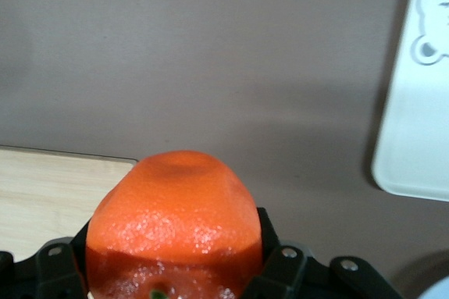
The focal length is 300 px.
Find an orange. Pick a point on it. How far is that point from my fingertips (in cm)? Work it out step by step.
Where the fingertips would meet: at (182, 229), depth ≈ 16.4 cm
Orange: at (176, 233), depth ≈ 10.6 cm
Forward = object depth - fingertip depth = 10.6 - 16.4 = -5.8 cm
Right of the fingertips ≈ 0.1 cm
Down from the fingertips ≈ -2.1 cm
Distance = √(forward² + right² + down²) = √((-5.8)² + 0.1² + (-2.1)²) = 6.2 cm
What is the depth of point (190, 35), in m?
0.358
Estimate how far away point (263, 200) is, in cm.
38.6
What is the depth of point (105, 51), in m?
0.368
